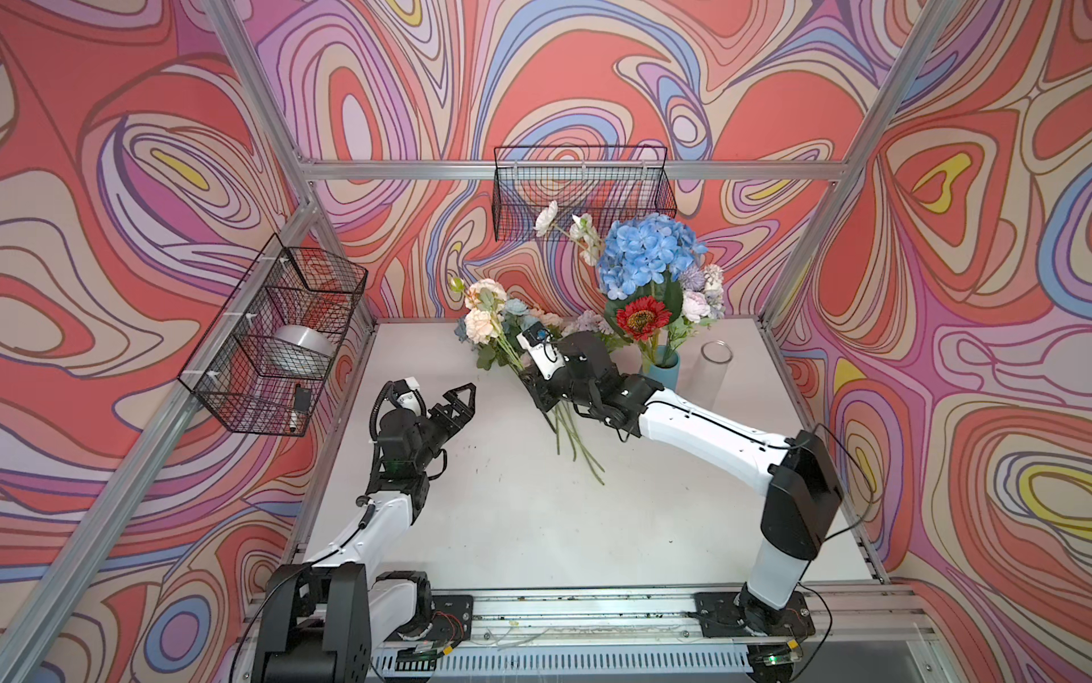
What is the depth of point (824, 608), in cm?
67.2
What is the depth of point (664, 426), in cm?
55.8
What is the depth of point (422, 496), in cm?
66.4
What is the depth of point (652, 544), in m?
0.837
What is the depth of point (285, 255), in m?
0.832
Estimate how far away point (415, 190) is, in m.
0.983
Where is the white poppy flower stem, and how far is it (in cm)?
(580, 231), 80.6 cm
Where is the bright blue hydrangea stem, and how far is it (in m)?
(642, 249), 0.673 m
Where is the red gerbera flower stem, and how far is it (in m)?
(643, 319), 0.766 m
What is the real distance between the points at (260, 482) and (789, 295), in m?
1.372
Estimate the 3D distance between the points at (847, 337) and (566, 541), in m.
0.777
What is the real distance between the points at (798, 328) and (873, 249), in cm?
31.0
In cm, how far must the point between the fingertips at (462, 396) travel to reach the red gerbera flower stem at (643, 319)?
39.4
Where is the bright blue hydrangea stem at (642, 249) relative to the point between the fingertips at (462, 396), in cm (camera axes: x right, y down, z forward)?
33.0, -25.4, -18.4
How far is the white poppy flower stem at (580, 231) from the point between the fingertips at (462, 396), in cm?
40.5
